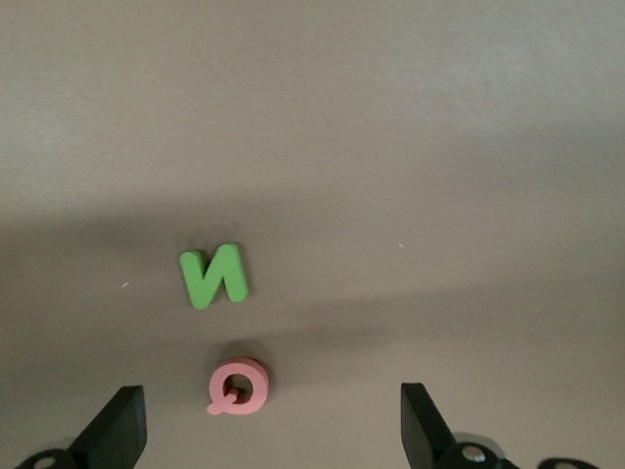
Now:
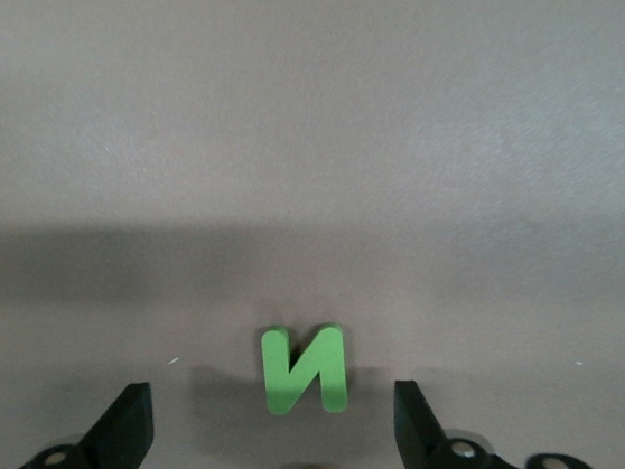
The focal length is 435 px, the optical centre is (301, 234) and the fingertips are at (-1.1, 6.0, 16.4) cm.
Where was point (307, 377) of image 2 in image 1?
[215, 281]
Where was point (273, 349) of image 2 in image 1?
[189, 265]
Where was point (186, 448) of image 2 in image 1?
[144, 342]
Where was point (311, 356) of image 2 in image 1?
[216, 265]
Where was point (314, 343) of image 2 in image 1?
[216, 256]
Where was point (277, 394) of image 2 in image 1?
[197, 295]
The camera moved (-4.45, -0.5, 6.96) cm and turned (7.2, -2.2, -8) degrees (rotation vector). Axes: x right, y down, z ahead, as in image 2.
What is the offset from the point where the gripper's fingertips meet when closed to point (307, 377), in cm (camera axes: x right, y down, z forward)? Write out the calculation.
Same point in image 1: (215, 281)
Lens distortion: small
Without the rotation = (215, 281) rotated by (-7.2, 2.2, 8) degrees = (221, 325)
Disparity in x = 221 - 307 = -86 px
Pixels from centre = 221 - 301 = -80 px
Depth = (focal length * move right - pixels from centre * move ahead) / disparity = (435 * (-4.45) - (-80) * 6.96) / (-86) = (-1935.75 - (-556.8)) / (-86) = -1378.95 / (-86) = 16.0 cm
Right of the camera = (x - centre x) * depth / focal length = (307 - 301) * 16.0 / 435 = 0.2 cm
Down from the camera = (y - centre y) * depth / focal length = (377 - 234) * 16.0 / 435 = 5.3 cm
From the fingertips = (right, down, depth) - fingertips = (0.2, 5.3, 16.0) - (-1.1, 6.0, 16.4) = (1.3, -0.7, -0.4) cm
Would closing now pinch that exact spot? yes
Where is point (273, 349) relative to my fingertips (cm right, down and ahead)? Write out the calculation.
Same point in image 1: (189, 265)
Lens distortion: small
Without the rotation = (189, 265) rotated by (-7.2, 2.2, 8) degrees = (198, 305)
Disparity in x = 198 - 273 = -75 px
Pixels from centre = 198 - 301 = -103 px
Depth = (focal length * move right - pixels from centre * move ahead) / disparity = (435 * (-4.45) - (-103) * 6.96) / (-75) = (-1935.75 - (-716.88)) / (-75) = -1218.87 / (-75) = 16.3 cm
Right of the camera = (x - centre x) * depth / focal length = (273 - 301) * 16.3 / 435 = -1.0 cm
Down from the camera = (y - centre y) * depth / focal length = (349 - 234) * 16.3 / 435 = 4.3 cm
From the fingertips = (right, down, depth) - fingertips = (-1.0, 4.3, 16.3) - (-1.1, 6.0, 16.4) = (0.1, -1.7, -0.1) cm
Would closing now pinch that exact spot? maybe
